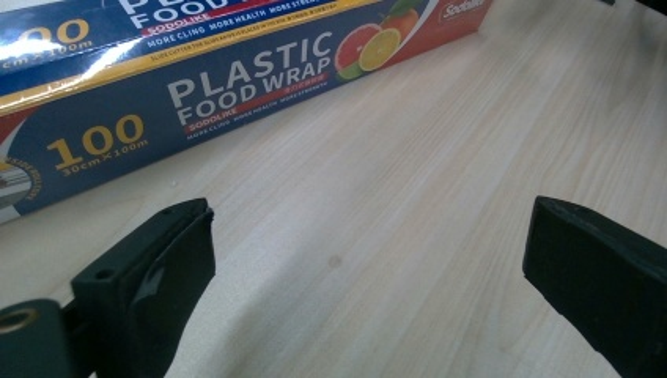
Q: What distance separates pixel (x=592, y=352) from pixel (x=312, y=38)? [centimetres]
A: 19.3 cm.
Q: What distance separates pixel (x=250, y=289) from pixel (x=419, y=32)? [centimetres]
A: 17.9 cm.
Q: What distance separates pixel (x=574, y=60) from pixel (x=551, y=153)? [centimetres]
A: 10.7 cm.
